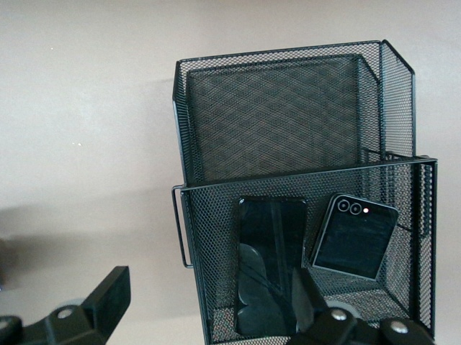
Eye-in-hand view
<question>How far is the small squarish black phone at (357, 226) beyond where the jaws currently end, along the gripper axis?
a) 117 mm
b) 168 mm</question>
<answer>a</answer>
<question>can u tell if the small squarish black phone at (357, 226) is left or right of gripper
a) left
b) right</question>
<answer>b</answer>
